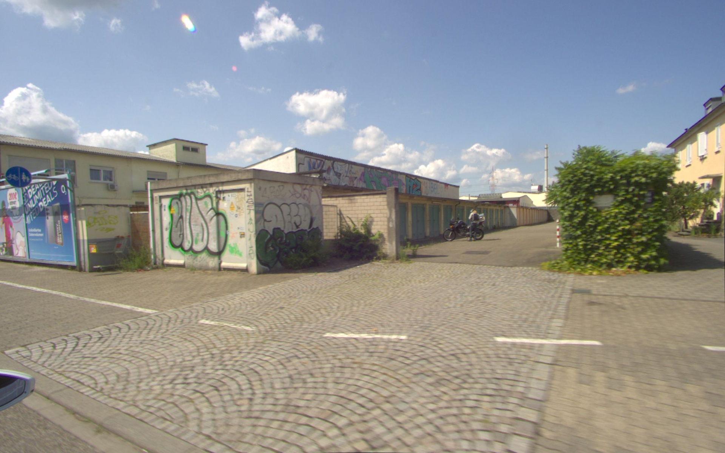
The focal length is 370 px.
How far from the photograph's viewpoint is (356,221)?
12.9 meters

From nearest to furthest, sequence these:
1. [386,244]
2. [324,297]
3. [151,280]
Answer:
1. [324,297]
2. [151,280]
3. [386,244]

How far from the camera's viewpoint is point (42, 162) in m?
28.2

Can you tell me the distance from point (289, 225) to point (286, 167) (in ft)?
32.9

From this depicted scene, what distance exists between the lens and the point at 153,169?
119 feet

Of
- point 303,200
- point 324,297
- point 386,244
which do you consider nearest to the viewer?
point 324,297

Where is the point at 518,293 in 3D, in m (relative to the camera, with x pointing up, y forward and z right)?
(-1.08, 6.93, 2.90)

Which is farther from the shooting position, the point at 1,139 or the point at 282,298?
the point at 1,139

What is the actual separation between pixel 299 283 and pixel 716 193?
2445 cm

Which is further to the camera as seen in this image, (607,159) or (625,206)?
(607,159)

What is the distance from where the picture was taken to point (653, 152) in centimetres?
890

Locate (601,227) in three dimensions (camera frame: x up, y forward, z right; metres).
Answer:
(0.15, 8.97, 5.78)

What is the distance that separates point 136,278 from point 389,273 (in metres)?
6.60

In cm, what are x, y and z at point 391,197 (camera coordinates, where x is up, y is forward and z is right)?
(111, 1210, 91)

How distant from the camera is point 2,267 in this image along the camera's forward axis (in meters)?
13.2

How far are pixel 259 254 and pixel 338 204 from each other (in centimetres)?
414

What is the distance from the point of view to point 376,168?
2719 centimetres

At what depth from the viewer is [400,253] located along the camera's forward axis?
12.0 m

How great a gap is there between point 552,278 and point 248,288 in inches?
271

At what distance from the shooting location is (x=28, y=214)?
1377 centimetres

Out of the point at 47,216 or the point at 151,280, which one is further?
the point at 47,216

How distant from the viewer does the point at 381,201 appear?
12.3 meters

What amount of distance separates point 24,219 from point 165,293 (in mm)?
10712
